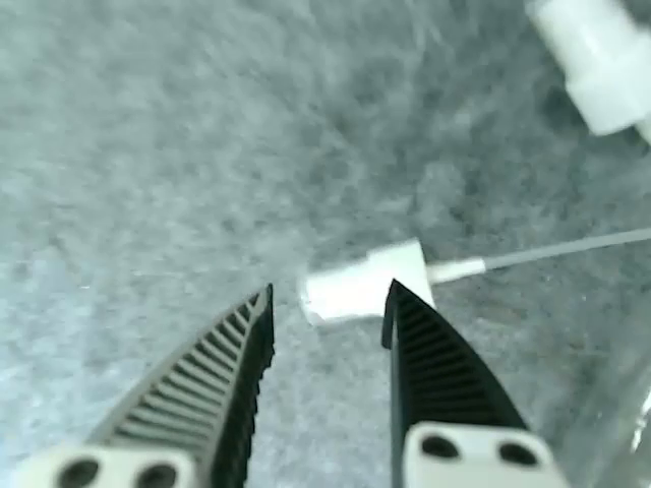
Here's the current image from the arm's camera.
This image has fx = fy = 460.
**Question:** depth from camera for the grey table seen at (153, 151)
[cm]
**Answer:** Around 15.6 centimetres.

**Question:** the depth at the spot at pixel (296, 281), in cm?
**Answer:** Roughly 16.3 centimetres from the viewpoint.

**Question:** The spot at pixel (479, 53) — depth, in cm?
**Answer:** Roughly 13.5 centimetres.

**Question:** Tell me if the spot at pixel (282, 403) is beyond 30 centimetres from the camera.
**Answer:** nope

